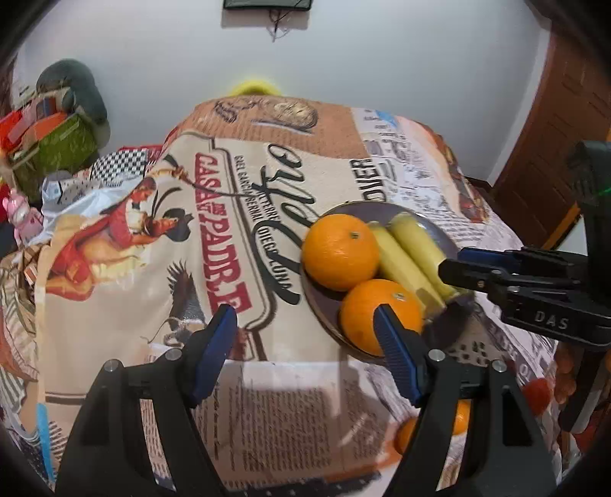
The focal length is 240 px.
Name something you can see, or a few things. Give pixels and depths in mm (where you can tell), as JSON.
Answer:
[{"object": "wooden door", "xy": [554, 134]}, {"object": "tablecloth", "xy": [229, 229], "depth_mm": 247}, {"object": "dark plate", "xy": [346, 208]}]

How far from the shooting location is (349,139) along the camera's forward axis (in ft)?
1.41

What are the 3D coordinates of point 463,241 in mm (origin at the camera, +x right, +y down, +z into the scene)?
(229, -7, 286)

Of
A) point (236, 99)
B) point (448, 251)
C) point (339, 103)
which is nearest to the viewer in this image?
point (448, 251)

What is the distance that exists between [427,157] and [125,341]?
54.6 cm

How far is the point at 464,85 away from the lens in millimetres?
1003

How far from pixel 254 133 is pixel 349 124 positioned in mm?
218

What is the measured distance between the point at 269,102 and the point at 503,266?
1.634 ft

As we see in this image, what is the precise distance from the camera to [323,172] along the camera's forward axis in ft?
1.17

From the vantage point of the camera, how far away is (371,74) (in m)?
0.98

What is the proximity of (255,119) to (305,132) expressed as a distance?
0.10 m

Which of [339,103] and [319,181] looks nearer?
[319,181]

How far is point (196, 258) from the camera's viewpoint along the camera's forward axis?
201 mm

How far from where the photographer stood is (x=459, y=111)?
1164 mm

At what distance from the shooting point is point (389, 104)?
1.13 meters

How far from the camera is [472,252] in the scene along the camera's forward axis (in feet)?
0.53

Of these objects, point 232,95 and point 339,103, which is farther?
point 339,103

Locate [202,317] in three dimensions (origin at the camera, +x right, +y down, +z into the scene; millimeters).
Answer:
(-83, 56, 167)
